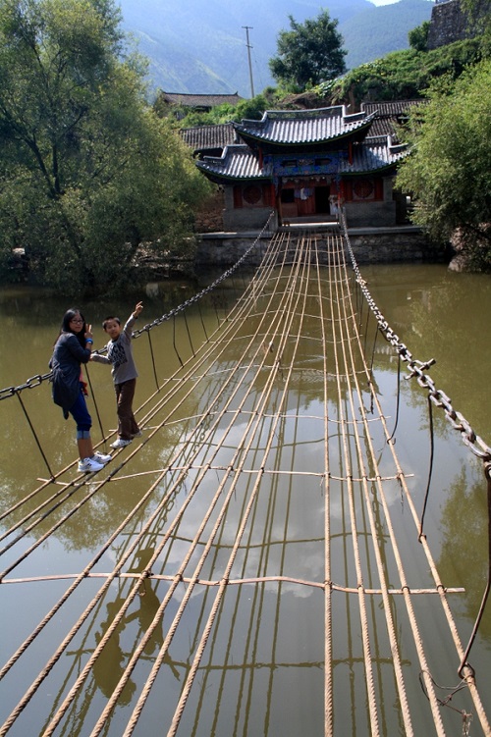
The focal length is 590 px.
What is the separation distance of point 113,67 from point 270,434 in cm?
1071

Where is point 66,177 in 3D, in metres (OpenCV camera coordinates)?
(-3.88, -4.15, 12.68)

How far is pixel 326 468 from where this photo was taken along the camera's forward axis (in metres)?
3.87

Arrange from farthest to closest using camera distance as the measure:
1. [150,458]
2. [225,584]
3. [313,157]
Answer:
[313,157] → [150,458] → [225,584]

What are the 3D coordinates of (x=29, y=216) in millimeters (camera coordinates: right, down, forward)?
(-4215, -2976, 11453)

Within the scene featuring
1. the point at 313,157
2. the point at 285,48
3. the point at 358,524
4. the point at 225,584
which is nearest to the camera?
the point at 225,584

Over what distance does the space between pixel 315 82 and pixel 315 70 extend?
23.4 inches

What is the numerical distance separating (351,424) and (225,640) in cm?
275

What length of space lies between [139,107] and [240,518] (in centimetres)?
1089

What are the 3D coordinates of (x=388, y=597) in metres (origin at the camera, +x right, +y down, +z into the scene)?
(0.67, 1.08, 2.75)

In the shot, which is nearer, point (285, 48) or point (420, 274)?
point (420, 274)

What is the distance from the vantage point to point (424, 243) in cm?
1438

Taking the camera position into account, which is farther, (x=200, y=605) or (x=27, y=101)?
(x=27, y=101)

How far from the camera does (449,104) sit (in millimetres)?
11273

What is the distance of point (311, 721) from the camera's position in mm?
2424

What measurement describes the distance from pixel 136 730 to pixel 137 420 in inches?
127

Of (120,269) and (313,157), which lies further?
(313,157)

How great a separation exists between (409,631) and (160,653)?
122cm

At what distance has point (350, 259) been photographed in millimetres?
14289

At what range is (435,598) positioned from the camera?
3.04 m

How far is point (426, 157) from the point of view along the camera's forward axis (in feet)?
37.3

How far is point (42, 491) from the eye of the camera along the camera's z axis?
4.53m

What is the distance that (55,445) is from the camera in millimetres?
5402
